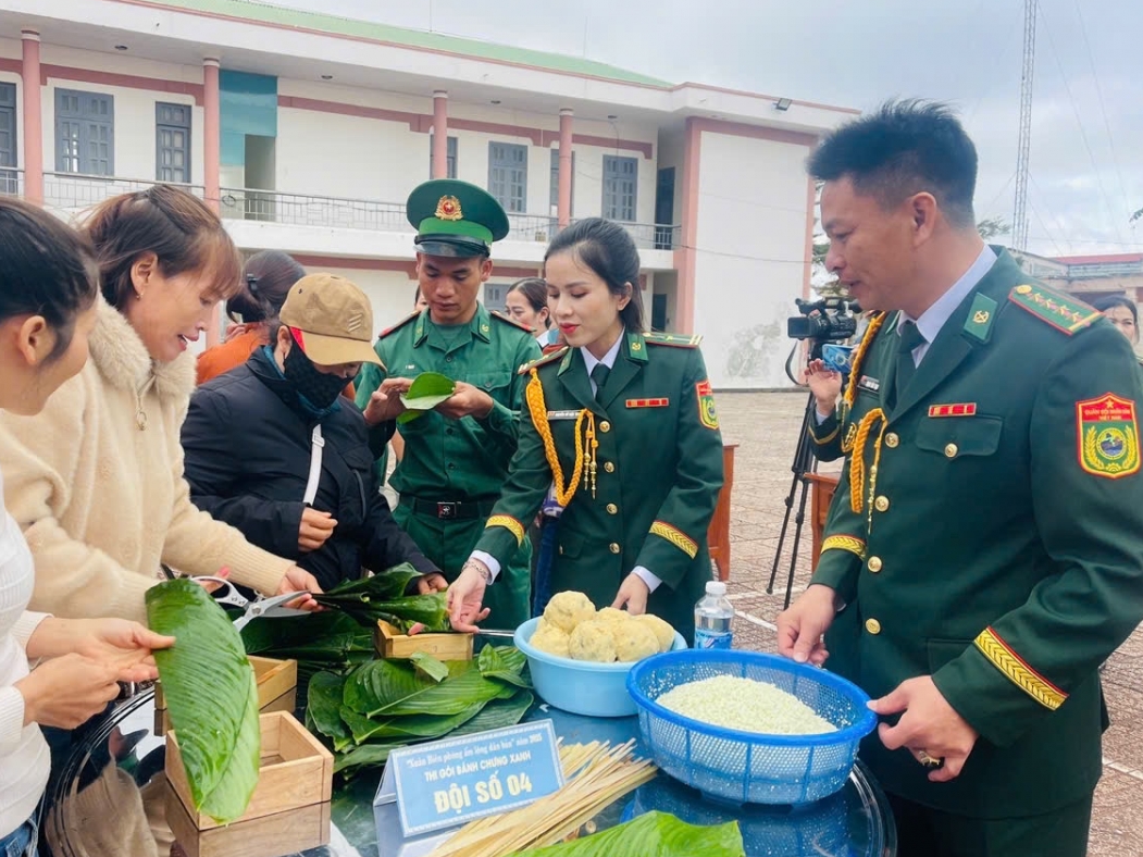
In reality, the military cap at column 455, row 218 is 0.27 metres wide.
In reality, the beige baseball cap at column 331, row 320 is 0.18 metres wide.
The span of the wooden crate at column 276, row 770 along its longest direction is 0.22 metres.
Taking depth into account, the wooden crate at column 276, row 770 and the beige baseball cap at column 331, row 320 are 1.13 metres apart.
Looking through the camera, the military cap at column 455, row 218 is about 2.95 metres away.
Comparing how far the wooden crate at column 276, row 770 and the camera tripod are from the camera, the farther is the camera tripod.
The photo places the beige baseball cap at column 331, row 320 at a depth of 2.38 metres.
